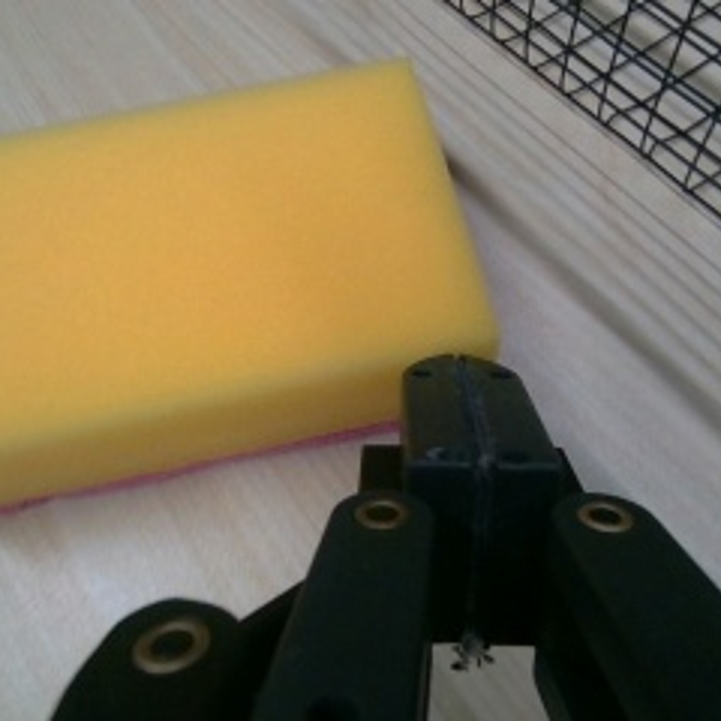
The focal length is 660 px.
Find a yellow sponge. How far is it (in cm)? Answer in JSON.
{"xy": [166, 277], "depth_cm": 11.4}
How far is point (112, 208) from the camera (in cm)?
12.2
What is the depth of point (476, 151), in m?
0.159
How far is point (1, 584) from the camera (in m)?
0.123
